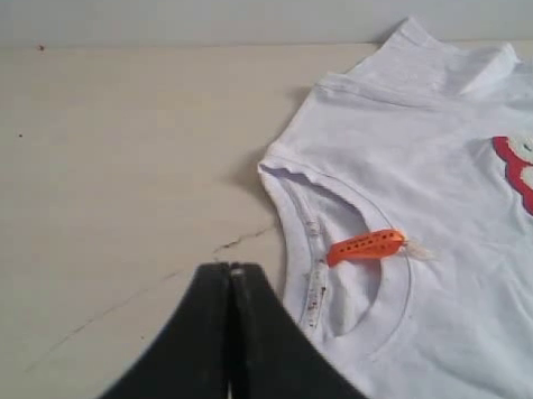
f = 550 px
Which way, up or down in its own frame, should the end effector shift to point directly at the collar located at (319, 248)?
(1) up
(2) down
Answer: 2
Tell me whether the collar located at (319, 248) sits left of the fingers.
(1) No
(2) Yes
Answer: 1
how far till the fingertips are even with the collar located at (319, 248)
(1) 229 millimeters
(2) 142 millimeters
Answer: 1
